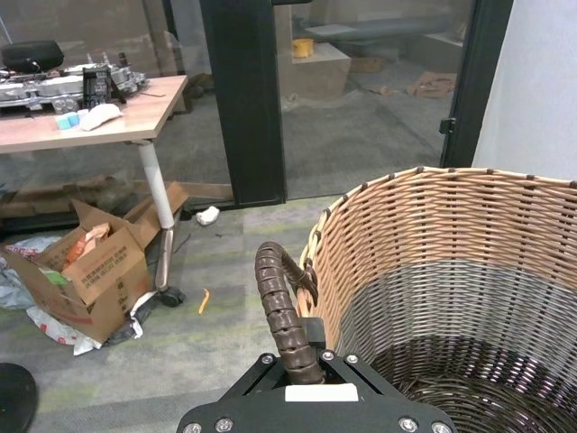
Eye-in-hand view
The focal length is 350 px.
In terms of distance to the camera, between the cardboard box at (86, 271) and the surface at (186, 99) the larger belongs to the surface at (186, 99).
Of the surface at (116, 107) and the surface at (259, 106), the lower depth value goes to the surface at (116, 107).
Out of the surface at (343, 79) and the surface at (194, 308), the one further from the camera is the surface at (343, 79).
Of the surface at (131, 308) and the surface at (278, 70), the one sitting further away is the surface at (278, 70).
